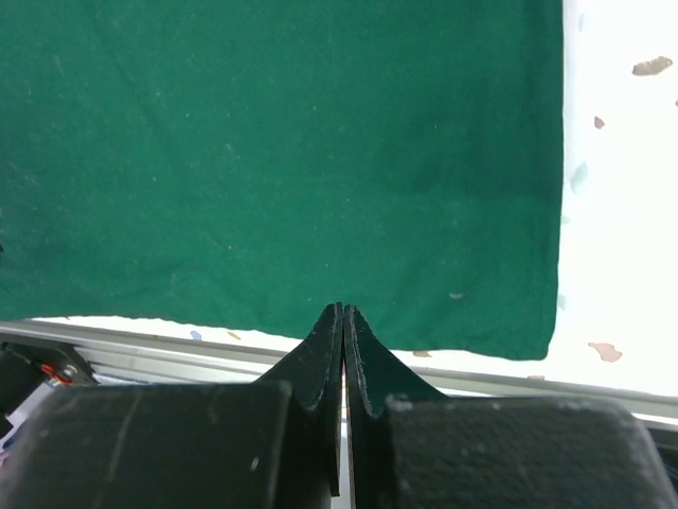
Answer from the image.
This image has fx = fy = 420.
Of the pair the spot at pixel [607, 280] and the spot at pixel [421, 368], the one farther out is the spot at pixel [421, 368].
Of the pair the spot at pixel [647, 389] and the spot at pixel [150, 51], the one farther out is the spot at pixel [647, 389].
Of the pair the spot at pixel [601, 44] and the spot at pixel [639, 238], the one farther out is the spot at pixel [639, 238].
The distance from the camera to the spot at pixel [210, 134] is 20 cm.
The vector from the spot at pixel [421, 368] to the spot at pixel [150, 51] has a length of 23 cm.
